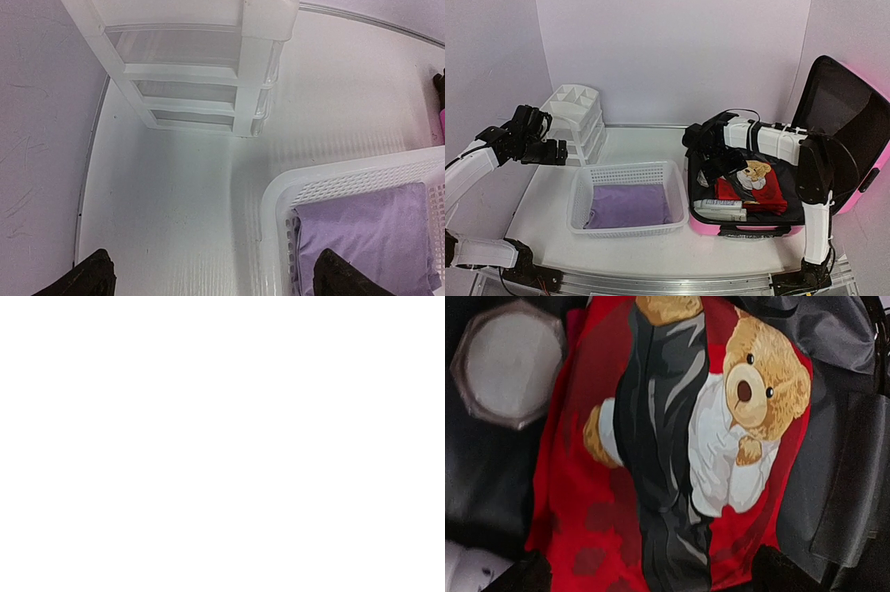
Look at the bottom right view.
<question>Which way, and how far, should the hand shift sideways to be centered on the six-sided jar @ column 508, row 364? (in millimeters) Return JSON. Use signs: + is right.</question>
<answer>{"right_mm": -72}</answer>
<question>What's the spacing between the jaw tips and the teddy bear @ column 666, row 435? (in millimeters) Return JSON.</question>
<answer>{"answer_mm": 81}</answer>
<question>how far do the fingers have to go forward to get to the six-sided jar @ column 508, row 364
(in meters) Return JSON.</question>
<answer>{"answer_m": 0.063}</answer>
